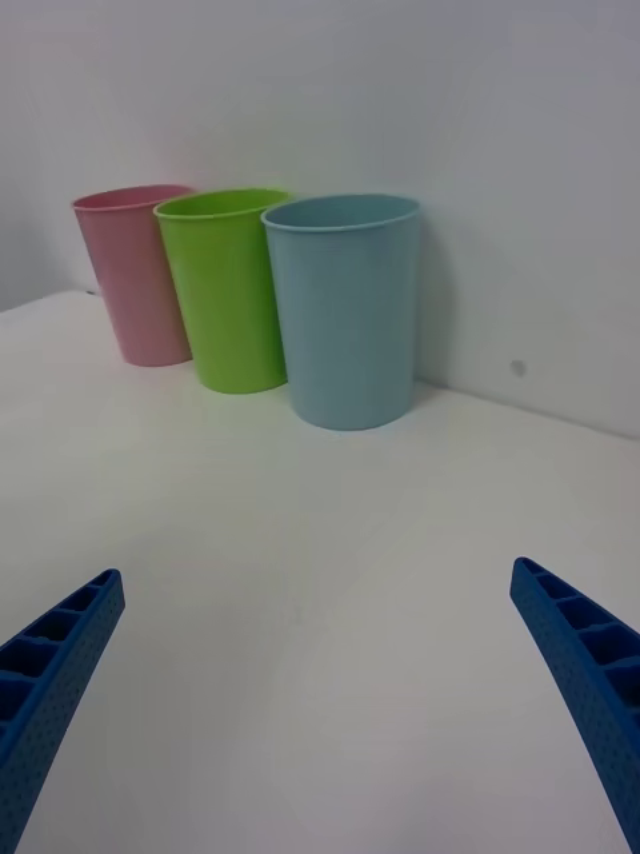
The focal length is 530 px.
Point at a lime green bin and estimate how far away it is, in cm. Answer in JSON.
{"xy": [219, 259], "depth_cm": 57.4}
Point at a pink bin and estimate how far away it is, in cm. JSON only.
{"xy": [123, 238], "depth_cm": 65.9}
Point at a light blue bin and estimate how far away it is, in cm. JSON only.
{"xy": [346, 288], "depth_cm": 49.8}
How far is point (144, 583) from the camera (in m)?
0.427
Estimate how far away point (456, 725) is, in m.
0.316
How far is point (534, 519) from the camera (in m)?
0.455
